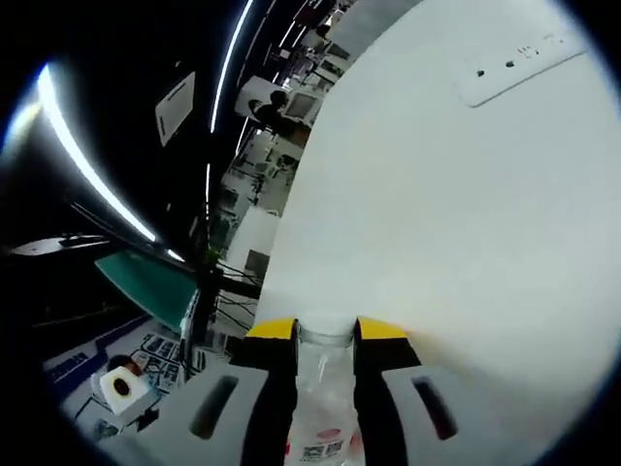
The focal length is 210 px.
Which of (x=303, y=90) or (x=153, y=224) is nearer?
(x=303, y=90)

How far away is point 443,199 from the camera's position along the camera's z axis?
119 millimetres

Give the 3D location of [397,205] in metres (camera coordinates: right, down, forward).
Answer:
(0.063, -0.017, 0.160)

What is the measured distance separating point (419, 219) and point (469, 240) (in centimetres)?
4.4

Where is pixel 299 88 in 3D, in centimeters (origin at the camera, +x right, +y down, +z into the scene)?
(-25.2, -155.7, 193.0)

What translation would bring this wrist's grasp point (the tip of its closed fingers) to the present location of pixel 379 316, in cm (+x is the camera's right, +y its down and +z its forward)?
(3.0, 0.9, 0.4)

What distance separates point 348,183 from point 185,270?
1.487ft

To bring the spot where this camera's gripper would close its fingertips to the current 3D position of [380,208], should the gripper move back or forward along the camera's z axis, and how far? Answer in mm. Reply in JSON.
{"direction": "forward", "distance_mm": 51}

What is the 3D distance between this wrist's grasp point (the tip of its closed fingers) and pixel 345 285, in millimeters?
55

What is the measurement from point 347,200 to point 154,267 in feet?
1.81

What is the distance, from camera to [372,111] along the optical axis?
27.1cm

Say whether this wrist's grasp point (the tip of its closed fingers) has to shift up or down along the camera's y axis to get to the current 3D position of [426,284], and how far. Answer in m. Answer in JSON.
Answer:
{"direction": "up", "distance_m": 0.019}

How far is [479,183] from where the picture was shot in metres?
0.10

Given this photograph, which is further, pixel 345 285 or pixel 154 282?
pixel 154 282

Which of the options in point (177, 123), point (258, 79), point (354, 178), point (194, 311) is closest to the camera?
point (354, 178)

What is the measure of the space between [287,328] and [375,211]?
0.429 ft

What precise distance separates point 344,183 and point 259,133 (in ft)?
16.34

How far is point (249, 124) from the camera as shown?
446.6 centimetres

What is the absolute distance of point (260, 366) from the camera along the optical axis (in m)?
0.06

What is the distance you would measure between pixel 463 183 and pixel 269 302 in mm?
355

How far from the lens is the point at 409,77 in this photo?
20.2 centimetres

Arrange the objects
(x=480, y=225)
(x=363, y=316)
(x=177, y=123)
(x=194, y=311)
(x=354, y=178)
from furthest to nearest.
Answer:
(x=177, y=123) > (x=194, y=311) > (x=354, y=178) > (x=363, y=316) > (x=480, y=225)

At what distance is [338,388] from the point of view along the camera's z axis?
126 millimetres

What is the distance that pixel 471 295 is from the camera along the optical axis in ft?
0.27

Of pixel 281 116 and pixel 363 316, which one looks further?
pixel 281 116

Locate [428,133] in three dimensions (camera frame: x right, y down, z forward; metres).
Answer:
(0.094, -0.082, 0.149)

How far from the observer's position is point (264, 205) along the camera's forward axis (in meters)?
4.51
